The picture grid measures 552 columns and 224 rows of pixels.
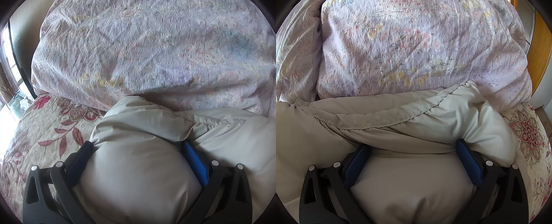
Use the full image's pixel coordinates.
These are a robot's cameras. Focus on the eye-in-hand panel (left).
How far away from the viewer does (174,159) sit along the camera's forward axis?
8.9 cm

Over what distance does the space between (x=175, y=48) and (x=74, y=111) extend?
0.615 ft

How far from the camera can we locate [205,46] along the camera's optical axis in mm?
87

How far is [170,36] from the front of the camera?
0.096 metres

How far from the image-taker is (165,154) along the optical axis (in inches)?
3.54

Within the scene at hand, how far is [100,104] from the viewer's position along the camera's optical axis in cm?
14.8

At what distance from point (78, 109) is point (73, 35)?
0.458ft

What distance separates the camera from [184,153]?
97 millimetres

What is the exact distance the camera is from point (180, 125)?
106 mm

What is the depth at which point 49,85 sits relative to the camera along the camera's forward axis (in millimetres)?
161

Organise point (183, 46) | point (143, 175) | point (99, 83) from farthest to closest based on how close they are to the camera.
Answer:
point (99, 83), point (183, 46), point (143, 175)

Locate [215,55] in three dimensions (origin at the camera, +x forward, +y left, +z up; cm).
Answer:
(8.5, -9.1, 6.7)

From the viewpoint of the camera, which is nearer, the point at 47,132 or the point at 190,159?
the point at 190,159

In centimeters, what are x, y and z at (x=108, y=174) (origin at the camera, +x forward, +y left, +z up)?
(7.2, 2.3, -4.9)

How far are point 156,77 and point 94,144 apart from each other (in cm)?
9.7

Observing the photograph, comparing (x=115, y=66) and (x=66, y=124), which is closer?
(x=115, y=66)

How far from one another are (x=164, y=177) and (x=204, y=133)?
6.8 cm
